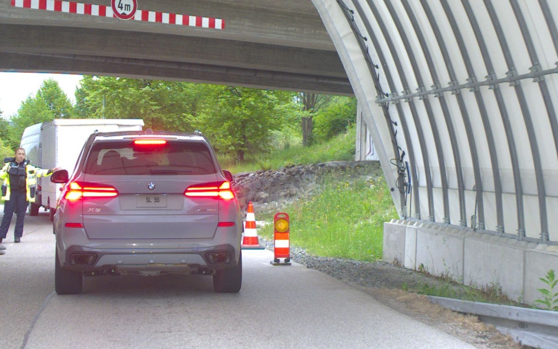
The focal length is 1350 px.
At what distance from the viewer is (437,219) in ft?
65.8

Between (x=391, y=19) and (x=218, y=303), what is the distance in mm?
6282

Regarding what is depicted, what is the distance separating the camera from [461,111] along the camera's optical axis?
17.2 meters

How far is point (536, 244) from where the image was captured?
1478 cm

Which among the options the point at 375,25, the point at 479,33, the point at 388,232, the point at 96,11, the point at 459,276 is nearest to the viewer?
the point at 479,33

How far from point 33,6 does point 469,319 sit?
20693 millimetres

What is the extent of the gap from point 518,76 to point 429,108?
13.6 ft

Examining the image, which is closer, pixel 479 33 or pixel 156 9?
pixel 479 33

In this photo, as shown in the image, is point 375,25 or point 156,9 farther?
point 156,9

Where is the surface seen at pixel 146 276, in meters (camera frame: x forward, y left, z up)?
(14.03, 1.38, -1.05)

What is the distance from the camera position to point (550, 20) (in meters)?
13.4

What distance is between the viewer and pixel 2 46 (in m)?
36.5

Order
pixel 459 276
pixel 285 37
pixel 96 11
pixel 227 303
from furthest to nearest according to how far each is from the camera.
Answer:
pixel 285 37 → pixel 96 11 → pixel 459 276 → pixel 227 303

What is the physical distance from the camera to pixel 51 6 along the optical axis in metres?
31.5

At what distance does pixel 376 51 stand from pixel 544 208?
5545 millimetres

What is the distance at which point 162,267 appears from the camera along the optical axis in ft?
44.0

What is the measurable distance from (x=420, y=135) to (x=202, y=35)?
21.2m

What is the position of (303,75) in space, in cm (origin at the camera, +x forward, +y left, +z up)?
(4825, -89, 353)

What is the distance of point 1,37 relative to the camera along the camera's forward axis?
1427 inches

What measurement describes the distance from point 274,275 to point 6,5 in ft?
53.1

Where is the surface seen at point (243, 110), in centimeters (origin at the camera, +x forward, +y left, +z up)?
(5771, 152, 273)

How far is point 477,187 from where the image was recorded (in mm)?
17285

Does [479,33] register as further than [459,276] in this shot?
No
